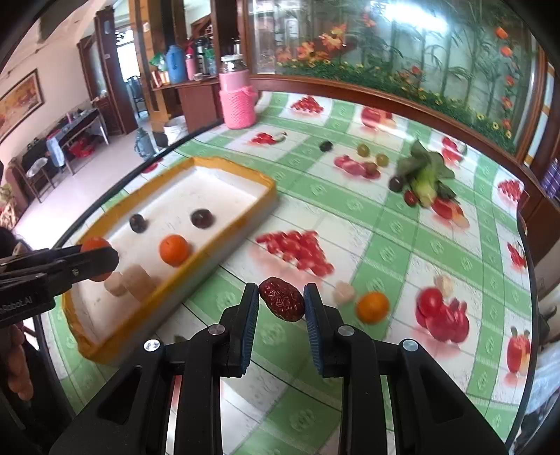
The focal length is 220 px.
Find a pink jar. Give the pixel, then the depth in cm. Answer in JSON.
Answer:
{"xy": [238, 102], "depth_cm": 40.4}

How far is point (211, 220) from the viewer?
27.0 cm

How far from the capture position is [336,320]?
0.086 meters

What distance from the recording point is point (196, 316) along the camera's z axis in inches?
7.50

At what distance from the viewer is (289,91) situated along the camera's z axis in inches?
43.09

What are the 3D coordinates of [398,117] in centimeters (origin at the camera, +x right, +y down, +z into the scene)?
(27.0, -26.3, 37.8)

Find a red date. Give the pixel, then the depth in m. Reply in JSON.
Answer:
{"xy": [282, 303], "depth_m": 0.113}

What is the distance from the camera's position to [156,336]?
0.569 ft

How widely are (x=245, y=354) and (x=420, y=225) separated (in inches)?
11.36

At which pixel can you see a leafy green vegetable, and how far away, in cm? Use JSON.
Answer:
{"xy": [425, 179], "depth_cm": 27.2}

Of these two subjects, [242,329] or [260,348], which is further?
[260,348]

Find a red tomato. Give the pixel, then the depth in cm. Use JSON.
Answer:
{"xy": [429, 302], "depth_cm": 16.7}

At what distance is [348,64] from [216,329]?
1345 mm

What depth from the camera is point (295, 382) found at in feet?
0.497

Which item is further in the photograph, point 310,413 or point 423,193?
point 423,193

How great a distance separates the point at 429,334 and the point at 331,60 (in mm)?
1318

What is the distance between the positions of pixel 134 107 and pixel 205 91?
338.7 centimetres

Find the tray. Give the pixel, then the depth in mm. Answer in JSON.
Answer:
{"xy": [245, 224], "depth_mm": 227}

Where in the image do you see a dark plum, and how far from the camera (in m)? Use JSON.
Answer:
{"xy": [326, 146], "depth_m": 0.373}

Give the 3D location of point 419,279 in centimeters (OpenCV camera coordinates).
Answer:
(16.3, 5.3, 20.7)

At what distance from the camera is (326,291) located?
0.678ft

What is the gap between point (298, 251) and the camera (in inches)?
9.38

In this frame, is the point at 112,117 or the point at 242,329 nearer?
the point at 242,329
